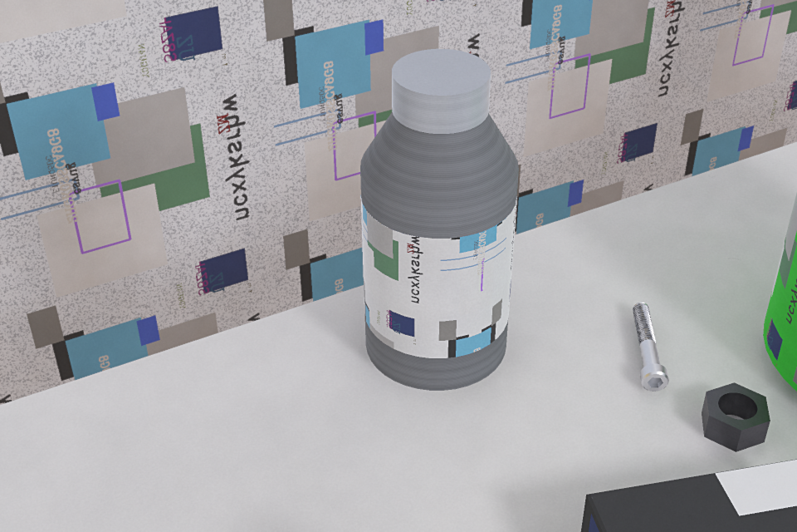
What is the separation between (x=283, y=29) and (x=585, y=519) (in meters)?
0.460

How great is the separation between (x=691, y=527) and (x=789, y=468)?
38mm

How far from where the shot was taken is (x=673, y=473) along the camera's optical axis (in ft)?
1.165

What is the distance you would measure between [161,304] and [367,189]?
1.484 feet

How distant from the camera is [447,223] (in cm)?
34.3

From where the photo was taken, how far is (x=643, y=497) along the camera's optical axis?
0.313 metres

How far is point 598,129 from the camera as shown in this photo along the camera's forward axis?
887 millimetres

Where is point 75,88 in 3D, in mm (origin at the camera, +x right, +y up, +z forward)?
(-189, 104, 658)

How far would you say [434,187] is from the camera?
339 mm

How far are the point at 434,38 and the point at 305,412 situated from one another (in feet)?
1.440

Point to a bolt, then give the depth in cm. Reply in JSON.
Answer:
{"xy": [648, 350], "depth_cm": 39.0}

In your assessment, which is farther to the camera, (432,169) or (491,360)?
(491,360)

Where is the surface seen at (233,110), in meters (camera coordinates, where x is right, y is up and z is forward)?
(-0.105, 0.100, 0.717)

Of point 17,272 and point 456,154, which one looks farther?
point 17,272

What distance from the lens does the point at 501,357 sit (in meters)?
0.396

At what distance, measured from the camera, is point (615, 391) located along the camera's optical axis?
0.385m

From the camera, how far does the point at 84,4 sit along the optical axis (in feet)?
2.077

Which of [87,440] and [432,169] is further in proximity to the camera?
[87,440]

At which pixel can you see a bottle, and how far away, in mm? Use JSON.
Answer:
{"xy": [438, 226], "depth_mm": 343}
